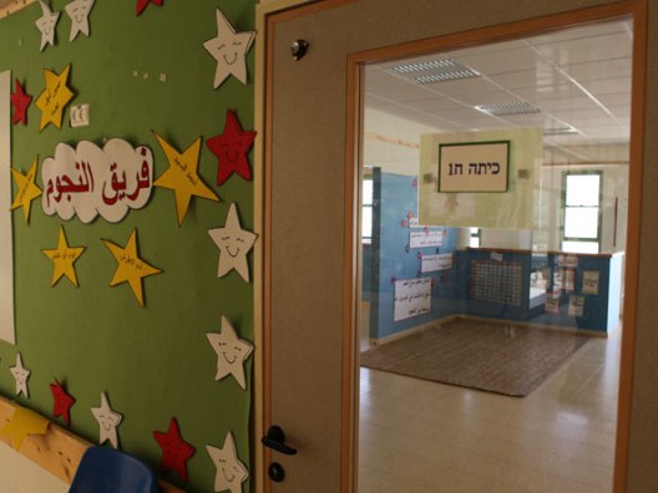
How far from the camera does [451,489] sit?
9.14 feet

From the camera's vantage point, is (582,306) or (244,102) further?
(244,102)

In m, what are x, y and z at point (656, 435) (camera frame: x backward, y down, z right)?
(-1.02, 0.36, 0.63)

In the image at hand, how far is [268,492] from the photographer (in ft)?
5.50

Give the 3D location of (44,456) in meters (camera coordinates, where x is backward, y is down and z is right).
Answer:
(-2.51, 0.97, -1.31)

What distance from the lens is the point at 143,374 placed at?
208 centimetres

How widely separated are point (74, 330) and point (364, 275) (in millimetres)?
1521

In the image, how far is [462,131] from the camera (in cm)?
137

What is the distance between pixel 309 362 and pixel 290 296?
20 centimetres

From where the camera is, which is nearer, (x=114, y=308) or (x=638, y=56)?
(x=638, y=56)

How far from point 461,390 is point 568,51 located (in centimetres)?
180

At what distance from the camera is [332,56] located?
1479mm

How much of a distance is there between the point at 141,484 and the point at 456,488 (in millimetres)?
1652

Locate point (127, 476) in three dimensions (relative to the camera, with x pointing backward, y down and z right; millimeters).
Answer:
(-1979, 836, -731)

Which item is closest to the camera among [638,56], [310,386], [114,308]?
[638,56]

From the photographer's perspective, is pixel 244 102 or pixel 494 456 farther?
pixel 494 456

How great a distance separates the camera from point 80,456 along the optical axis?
90.1 inches

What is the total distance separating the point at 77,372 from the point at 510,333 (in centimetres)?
184

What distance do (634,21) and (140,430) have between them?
2064 mm

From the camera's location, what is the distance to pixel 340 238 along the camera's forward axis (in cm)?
149

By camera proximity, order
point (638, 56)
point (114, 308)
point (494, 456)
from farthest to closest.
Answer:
point (494, 456) → point (114, 308) → point (638, 56)

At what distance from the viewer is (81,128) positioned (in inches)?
89.6

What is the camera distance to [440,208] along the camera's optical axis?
1.39 m
